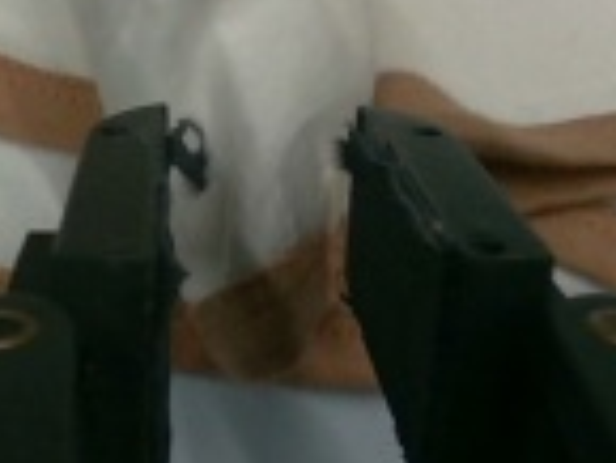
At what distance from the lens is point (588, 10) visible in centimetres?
15.4

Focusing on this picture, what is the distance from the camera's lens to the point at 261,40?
0.376ft

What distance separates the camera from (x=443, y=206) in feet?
0.270

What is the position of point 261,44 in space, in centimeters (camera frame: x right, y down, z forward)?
(-0.6, -2.3, 11.4)

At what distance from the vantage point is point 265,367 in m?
0.124

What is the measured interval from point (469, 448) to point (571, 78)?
3.37 inches

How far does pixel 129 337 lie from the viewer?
7.3cm

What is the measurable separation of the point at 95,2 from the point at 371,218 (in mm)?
60

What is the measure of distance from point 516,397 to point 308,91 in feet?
0.164

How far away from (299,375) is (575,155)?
2.00 inches

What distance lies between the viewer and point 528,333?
78 millimetres

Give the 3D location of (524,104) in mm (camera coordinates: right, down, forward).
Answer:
(33, -20, 148)

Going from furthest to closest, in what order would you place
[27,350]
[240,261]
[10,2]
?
1. [10,2]
2. [240,261]
3. [27,350]

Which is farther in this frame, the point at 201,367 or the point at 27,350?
the point at 201,367

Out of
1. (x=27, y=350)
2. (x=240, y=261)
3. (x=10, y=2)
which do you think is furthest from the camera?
(x=10, y=2)

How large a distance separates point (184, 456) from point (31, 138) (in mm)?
51

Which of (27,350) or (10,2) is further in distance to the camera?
(10,2)

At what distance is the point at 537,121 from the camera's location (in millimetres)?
147

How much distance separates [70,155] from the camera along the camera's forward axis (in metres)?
0.136

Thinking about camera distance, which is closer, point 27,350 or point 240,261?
point 27,350

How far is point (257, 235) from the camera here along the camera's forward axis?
0.361 feet

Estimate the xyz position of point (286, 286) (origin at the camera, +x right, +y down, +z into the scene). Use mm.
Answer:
(-3, 6, 111)
